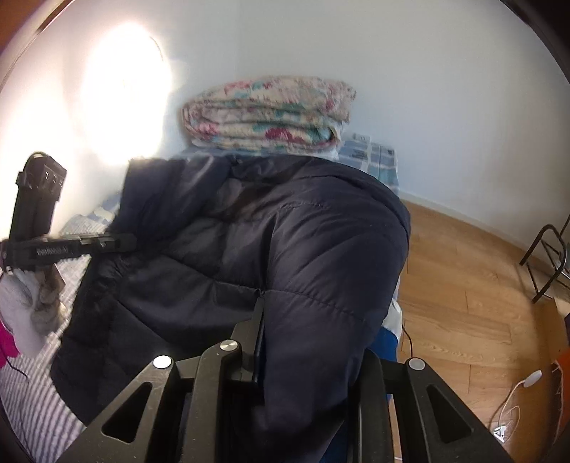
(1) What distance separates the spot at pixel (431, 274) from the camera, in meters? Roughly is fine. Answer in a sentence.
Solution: From where the picture was taken, the spot at pixel (431, 274) is about 0.79 m away.
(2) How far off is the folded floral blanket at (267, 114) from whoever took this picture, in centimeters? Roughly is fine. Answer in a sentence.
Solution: The z-distance from the camera to the folded floral blanket at (267, 114) is 76 cm.
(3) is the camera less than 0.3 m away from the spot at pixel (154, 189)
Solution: yes
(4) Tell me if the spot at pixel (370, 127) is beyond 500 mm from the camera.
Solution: yes
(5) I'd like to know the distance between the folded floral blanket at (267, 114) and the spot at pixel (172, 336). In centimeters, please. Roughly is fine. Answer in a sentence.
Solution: The folded floral blanket at (267, 114) and the spot at pixel (172, 336) are 84 cm apart.
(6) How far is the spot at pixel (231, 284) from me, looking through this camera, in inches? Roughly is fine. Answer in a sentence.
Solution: Relative to the camera, the spot at pixel (231, 284) sits at a depth of 6 in.
